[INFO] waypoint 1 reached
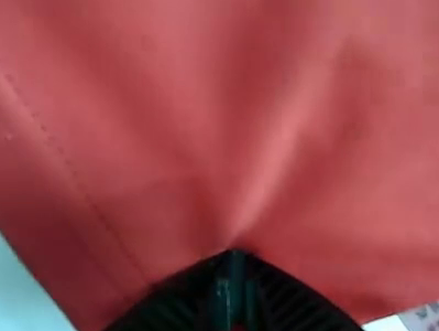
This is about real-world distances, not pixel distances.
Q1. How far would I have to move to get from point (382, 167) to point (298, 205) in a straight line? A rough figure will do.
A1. 2 cm

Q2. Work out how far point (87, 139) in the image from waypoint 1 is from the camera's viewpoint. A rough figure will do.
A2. I'd say 11 cm.

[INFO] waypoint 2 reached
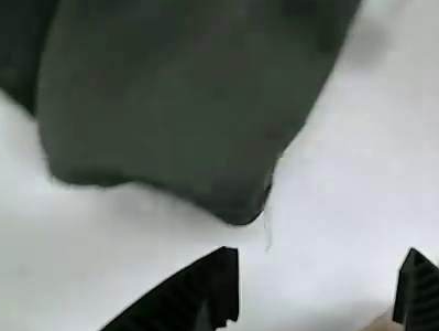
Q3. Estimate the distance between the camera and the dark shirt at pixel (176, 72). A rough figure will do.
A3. Somewhere near 16 cm.

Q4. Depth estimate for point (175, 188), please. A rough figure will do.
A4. About 18 cm from the camera.

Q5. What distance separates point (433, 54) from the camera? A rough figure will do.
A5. Point (433, 54) sits about 16 cm away.

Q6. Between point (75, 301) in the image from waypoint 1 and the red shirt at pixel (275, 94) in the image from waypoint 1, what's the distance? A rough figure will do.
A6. My estimate is 7 cm.

